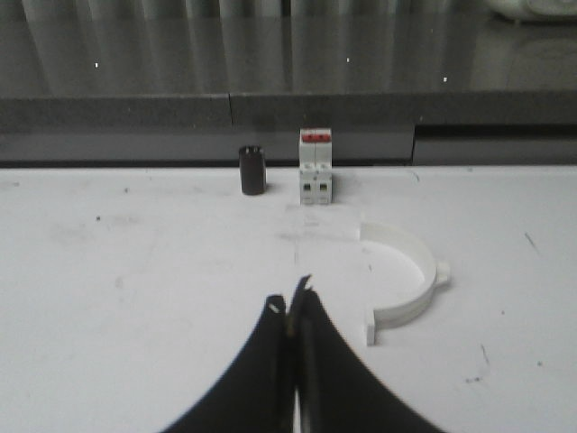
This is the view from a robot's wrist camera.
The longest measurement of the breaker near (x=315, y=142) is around 8.2 cm.
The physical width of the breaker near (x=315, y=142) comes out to 3.4 cm.
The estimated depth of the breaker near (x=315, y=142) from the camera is 47.6 cm.
